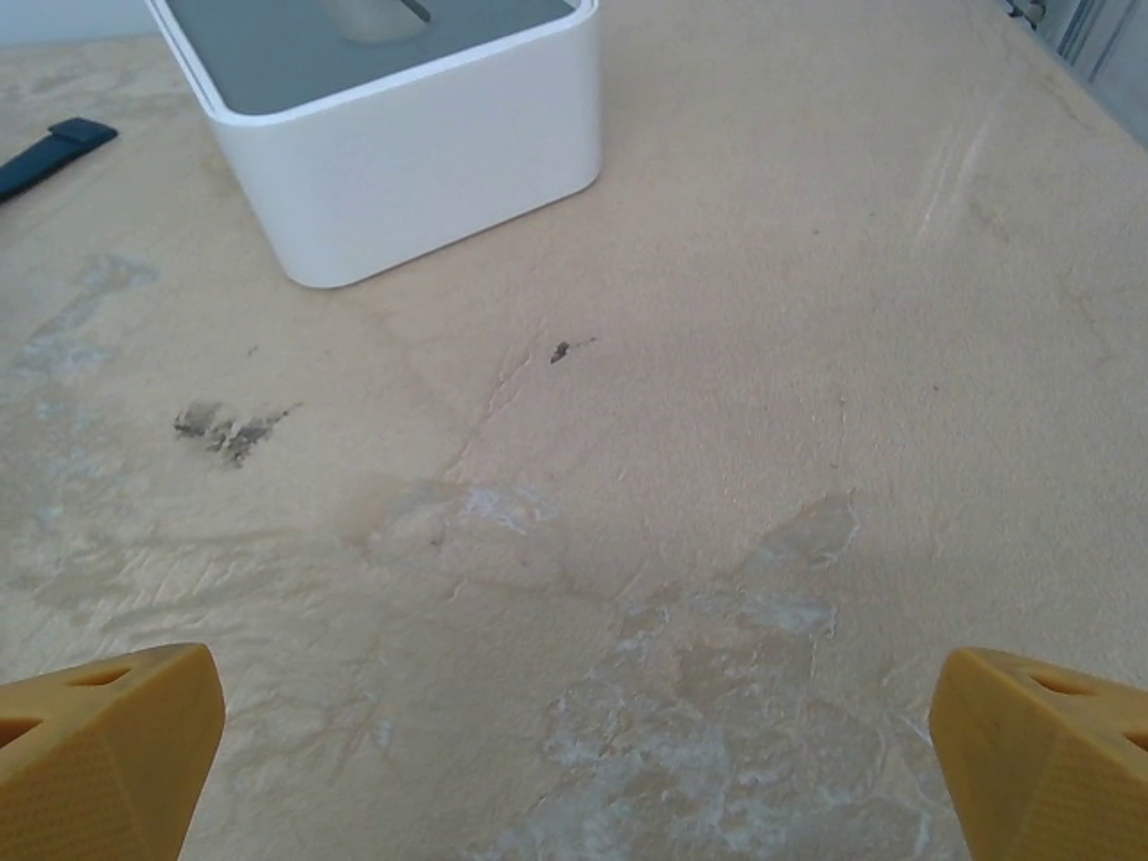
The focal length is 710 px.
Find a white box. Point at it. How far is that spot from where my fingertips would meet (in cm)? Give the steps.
Where the fingertips would meet: at (575, 681), depth ≈ 9.4 cm
White box: at (365, 178), depth ≈ 20.8 cm
Forward = object depth - fingertip depth = 20.8 - 9.4 = 11.4 cm
Right of the fingertips ≈ -6.1 cm
Down from the fingertips ≈ -10.7 cm
Distance = √(forward² + right² + down²) = √(11.4² + (-6.1)² + (-10.7)²) = 16.8 cm
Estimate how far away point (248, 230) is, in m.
0.256
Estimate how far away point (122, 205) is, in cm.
27.1
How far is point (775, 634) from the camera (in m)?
0.156
